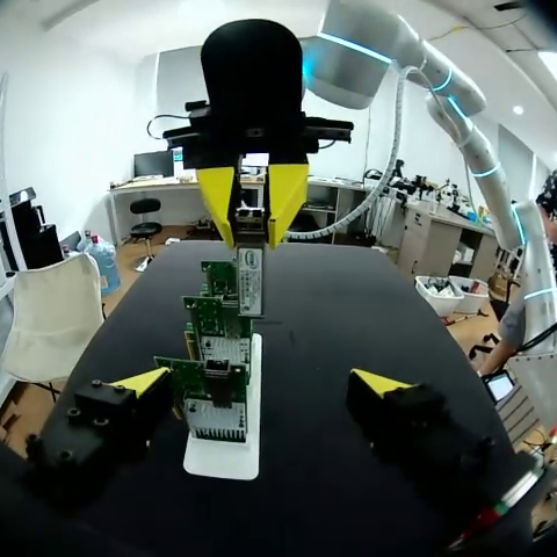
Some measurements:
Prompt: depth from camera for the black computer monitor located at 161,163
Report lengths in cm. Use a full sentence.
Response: The estimated depth of the black computer monitor located at 161,163 from the camera is 272.3 centimetres.

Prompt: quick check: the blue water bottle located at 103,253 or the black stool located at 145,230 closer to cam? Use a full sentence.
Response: Checking the blue water bottle located at 103,253 against the black stool located at 145,230, the one with less depth is the blue water bottle.

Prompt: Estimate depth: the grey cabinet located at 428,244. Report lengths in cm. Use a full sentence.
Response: The camera's distance to the grey cabinet located at 428,244 comes out to 158.8 centimetres.

